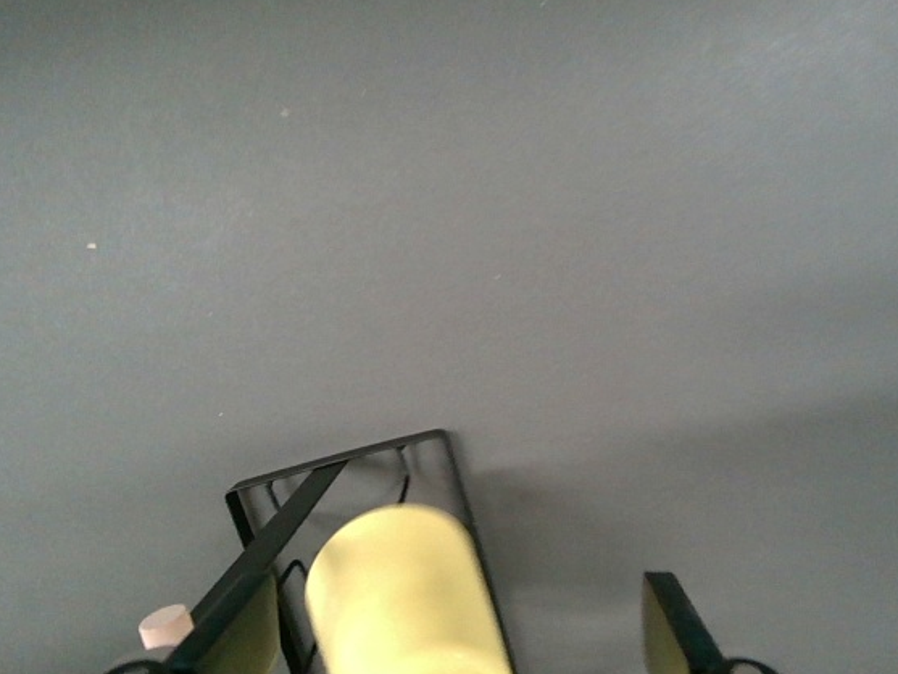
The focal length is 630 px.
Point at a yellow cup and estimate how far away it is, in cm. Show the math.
Pixel: (395, 590)
Endpoints: (326, 666), (493, 612)
Span in the image = √((493 − 326)² + (666 − 612)²) = 176 px
Real span ≈ 6.6 cm
Depth = focal length × real span / span in the image = 630 × 6.6 / 176 = 23.6 cm
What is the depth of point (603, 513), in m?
0.355
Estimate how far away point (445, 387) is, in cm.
34.3
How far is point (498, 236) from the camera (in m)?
0.325
